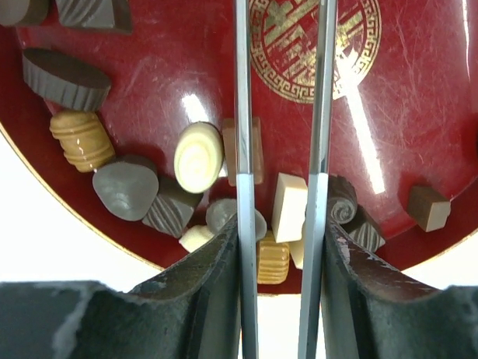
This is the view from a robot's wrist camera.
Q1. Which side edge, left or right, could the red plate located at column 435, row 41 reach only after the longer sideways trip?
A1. left

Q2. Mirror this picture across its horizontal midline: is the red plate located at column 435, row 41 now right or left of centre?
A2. right

